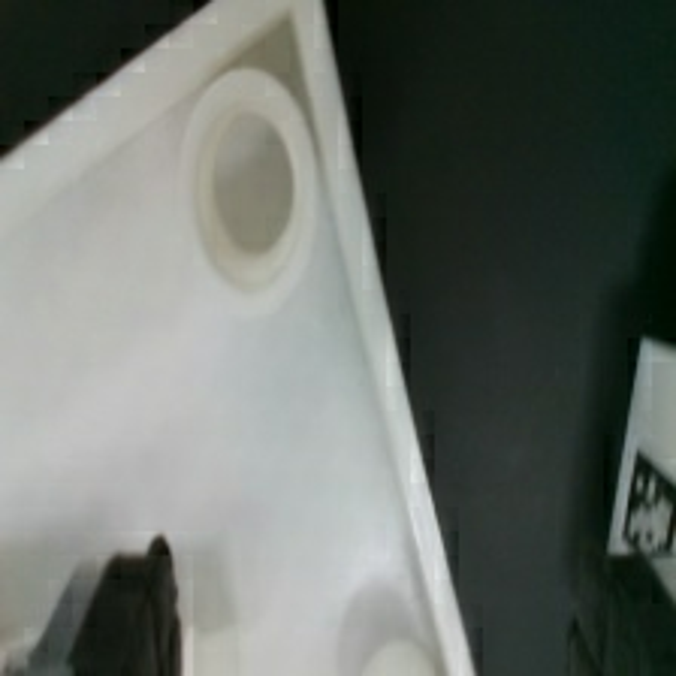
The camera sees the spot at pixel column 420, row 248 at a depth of 5.9 inches.
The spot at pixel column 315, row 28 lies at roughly 4.4 inches from the camera.
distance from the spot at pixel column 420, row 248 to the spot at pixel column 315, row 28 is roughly 2.2 inches
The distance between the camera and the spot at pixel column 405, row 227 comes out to 5.9 inches.
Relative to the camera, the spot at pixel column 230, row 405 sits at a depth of 5.7 inches.
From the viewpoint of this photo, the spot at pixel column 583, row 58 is 6.0 inches away.
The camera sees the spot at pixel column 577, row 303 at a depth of 6.4 inches.
